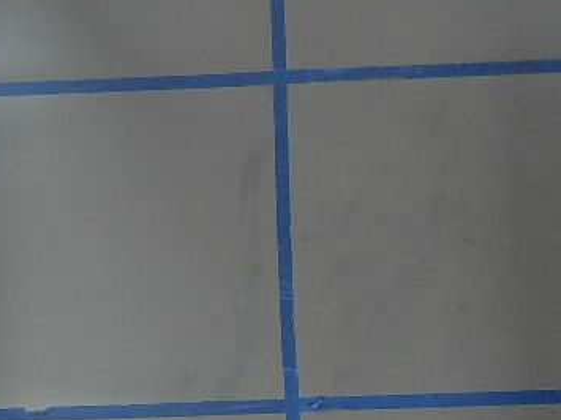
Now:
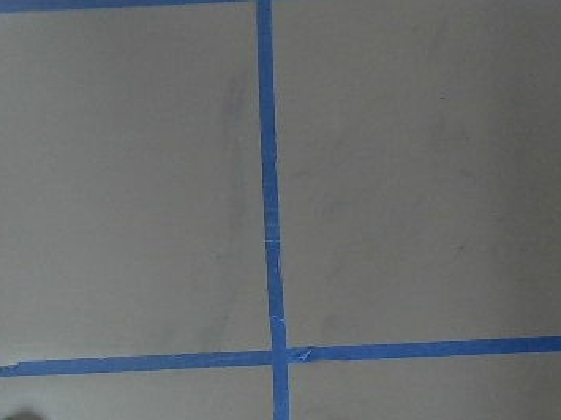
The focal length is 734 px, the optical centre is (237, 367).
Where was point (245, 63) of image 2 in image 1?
[263, 140]
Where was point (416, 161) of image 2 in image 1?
[419, 227]
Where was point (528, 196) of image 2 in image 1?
[524, 259]
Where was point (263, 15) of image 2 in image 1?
[279, 97]
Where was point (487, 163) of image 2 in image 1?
[485, 229]
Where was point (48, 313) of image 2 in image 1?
[77, 362]
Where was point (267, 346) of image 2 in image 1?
[281, 395]
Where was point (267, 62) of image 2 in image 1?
[283, 138]
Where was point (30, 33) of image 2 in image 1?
[70, 112]
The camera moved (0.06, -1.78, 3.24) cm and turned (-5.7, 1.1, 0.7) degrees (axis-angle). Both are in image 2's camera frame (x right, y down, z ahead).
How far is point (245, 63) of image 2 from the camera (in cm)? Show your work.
Match in image 1: (263, 140)
Lens distortion: small
Without the rotation = (263, 140) rotated by (5.7, -1.1, -0.7) degrees = (246, 57)
Shift in y = 57 - 63 = -6 px, too small to triangulate
Depth: about 47.9 cm
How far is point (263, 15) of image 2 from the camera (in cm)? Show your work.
Match in image 1: (279, 97)
Lens distortion: small
Without the rotation = (279, 97) rotated by (5.7, -1.1, -0.7) degrees = (262, 11)
Shift in y = 11 - 15 = -4 px, too small to triangulate
Depth: about 47.8 cm
